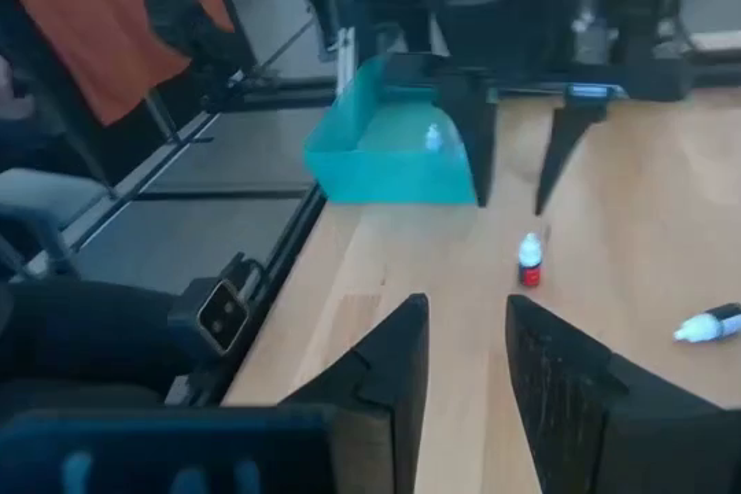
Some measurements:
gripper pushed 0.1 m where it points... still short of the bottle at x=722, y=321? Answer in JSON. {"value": true}
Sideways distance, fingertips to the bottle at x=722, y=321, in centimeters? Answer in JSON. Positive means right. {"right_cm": 18.5}
